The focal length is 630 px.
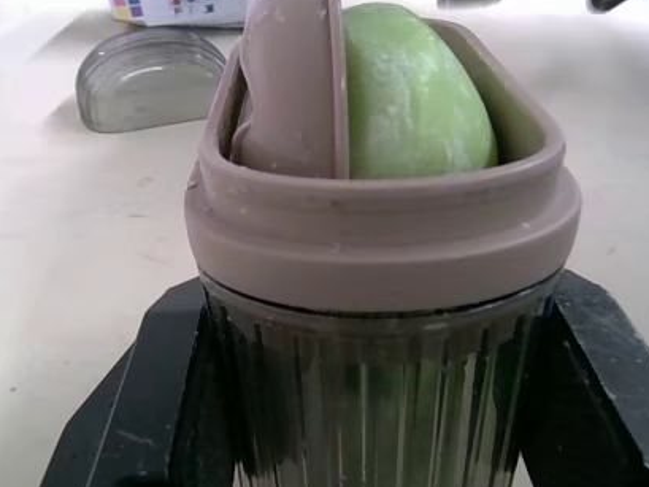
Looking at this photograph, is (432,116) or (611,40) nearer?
(432,116)

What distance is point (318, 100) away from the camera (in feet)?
0.208

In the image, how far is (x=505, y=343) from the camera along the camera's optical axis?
0.066m

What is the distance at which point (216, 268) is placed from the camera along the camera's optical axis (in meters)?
0.064

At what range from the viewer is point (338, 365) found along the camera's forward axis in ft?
0.207

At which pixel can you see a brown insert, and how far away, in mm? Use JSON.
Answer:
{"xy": [294, 67], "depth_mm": 64}

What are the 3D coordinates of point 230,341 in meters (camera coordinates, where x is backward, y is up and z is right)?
(-0.071, -0.011, -0.010)

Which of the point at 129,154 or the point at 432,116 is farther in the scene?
the point at 129,154

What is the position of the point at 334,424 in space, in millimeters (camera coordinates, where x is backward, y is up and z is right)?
(-68, -19, 1)

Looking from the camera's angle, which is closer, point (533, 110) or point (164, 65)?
point (533, 110)

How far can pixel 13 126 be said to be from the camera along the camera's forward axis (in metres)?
0.271

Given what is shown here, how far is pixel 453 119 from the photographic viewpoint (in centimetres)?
6.7

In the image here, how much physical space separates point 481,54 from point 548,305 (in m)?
0.032

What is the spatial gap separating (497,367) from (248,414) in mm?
30

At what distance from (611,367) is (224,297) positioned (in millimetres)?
40

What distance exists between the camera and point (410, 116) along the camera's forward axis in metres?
0.065

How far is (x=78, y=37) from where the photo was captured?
13.94 inches

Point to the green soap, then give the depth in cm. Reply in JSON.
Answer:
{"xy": [416, 99], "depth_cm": 6.5}
